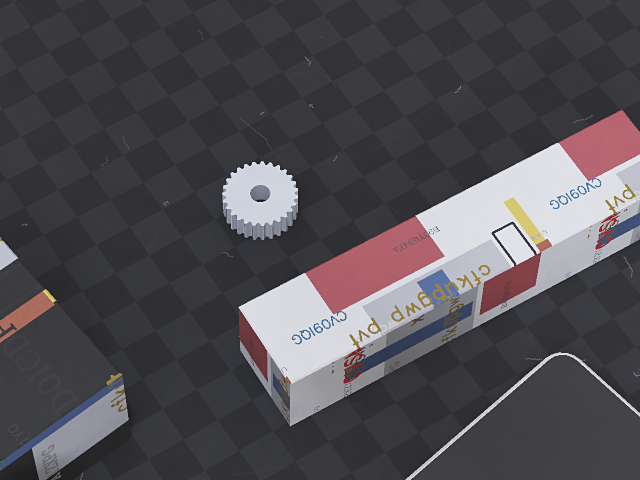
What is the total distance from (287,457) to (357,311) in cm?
7.1

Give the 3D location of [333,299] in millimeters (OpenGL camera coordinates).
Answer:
(6, -26, -997)

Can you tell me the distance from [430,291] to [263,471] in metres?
0.106

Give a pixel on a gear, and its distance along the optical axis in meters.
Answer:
[264, 212], 1.053 meters

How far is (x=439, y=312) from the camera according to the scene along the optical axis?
3.288ft

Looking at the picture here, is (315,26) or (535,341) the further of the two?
(315,26)

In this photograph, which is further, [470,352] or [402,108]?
[402,108]

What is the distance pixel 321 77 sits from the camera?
3.630 ft

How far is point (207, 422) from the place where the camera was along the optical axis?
1.012 metres

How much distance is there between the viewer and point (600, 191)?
1026 millimetres

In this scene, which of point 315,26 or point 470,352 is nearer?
point 470,352

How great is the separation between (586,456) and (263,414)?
14.2 cm

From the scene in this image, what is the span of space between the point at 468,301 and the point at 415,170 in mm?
94

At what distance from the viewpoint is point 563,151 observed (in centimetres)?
103.7

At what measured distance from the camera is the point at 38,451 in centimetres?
95.3

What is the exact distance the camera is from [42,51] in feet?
3.651

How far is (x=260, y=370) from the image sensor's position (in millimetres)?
1013

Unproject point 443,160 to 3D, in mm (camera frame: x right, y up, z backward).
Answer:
(58, 37, -1083)
